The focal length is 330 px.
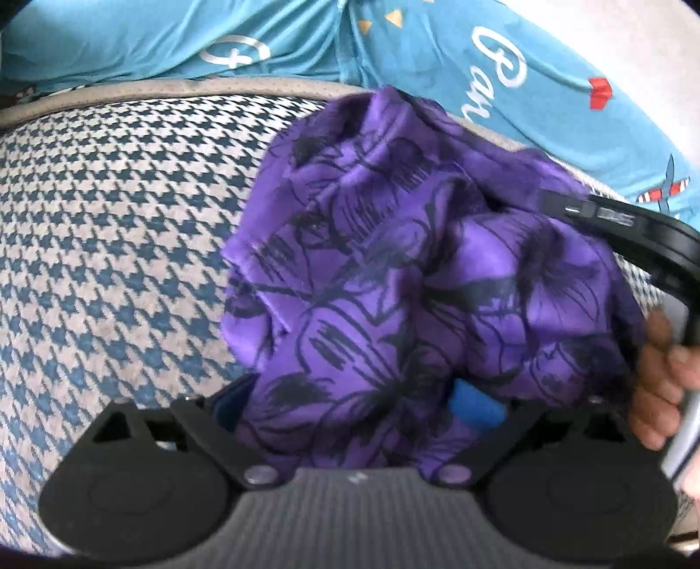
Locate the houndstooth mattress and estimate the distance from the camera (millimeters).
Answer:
[110,228], 167 millimeters

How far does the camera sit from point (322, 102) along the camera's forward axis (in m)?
0.285

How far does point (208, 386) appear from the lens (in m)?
0.147

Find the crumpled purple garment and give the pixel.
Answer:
[420,280]

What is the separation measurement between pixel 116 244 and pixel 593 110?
1.824 ft

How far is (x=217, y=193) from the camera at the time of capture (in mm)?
198

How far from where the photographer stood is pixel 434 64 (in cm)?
27.9

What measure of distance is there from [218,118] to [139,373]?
219 millimetres

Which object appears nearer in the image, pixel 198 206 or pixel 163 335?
pixel 163 335

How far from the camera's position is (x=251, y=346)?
146 millimetres

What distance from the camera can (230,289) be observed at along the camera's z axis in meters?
0.164

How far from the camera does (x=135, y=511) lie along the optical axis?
1.65 inches

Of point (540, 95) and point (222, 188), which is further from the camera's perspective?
point (540, 95)

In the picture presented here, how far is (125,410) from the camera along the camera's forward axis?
0.246ft

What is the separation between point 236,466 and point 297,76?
1.136ft

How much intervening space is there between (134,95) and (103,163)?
12.1cm

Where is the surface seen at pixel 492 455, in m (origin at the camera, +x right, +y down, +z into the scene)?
(0.032, 0.036, 0.065)

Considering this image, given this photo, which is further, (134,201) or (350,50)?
(350,50)

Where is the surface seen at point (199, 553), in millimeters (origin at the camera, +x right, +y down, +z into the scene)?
(-25, 41, 37)
